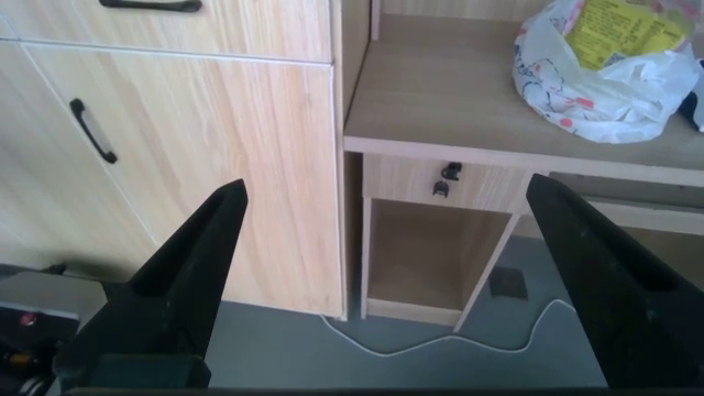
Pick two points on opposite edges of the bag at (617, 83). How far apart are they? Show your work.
Physical span ≈ 25.2 cm
Edges: (514, 43), (677, 107)
Apparent span = √((677 - 514)² + (107 - 43)²) = 175 px
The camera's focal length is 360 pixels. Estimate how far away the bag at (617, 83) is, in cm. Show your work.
Distance from the camera = focal length × physical span / apparent span = 360 × 25.2 / 175 = 51.8 cm
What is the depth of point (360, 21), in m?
0.581
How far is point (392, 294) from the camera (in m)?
0.991
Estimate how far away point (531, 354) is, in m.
1.023
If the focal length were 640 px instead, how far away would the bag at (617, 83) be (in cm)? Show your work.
Distance from the camera = focal length × physical span / apparent span = 640 × 25.2 / 175 = 92.2 cm
